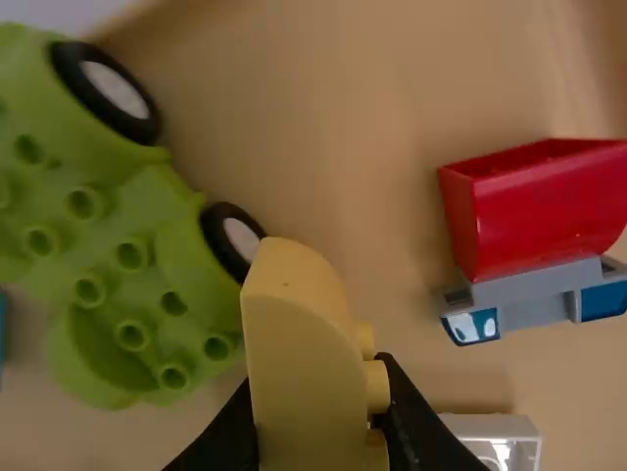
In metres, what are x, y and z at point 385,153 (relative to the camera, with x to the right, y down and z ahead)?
(0.018, -0.024, 0.106)

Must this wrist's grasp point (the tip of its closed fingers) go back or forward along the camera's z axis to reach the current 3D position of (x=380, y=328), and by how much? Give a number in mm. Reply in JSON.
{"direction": "forward", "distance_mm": 26}

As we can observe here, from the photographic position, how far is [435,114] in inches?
4.03

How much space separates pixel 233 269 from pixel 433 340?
0.07 m

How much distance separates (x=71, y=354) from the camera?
0.10 meters

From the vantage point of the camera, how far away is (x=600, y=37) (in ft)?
0.31

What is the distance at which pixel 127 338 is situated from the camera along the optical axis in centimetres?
10.2

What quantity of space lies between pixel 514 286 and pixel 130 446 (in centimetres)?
14.6

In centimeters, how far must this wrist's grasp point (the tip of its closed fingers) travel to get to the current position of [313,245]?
3.8

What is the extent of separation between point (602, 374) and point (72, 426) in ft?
0.61

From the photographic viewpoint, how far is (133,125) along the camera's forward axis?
89 millimetres

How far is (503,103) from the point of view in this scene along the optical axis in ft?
0.33

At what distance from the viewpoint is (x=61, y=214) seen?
93 mm

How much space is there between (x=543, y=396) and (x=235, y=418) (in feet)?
0.35

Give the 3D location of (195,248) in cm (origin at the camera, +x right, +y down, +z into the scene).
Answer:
(-3.0, 0.2, 9.0)

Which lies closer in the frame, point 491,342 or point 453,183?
point 453,183

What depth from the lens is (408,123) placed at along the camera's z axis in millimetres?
103

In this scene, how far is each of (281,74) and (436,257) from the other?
0.222 ft

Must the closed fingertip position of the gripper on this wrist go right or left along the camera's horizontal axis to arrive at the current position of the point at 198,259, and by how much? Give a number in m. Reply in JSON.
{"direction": "left", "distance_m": 0.030}

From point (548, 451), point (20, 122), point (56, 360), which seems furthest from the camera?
point (548, 451)

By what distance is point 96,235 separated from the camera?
0.313 ft

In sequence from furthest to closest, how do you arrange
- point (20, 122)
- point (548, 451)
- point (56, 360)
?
point (548, 451) → point (56, 360) → point (20, 122)

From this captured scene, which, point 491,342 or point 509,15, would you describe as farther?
point 491,342

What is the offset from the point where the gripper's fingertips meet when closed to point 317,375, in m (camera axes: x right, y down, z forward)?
(-0.001, -0.012, -0.031)

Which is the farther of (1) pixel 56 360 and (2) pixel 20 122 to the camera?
(1) pixel 56 360

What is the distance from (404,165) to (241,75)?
0.167 ft

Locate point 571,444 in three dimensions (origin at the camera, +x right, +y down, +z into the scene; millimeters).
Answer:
(84, 69, 127)
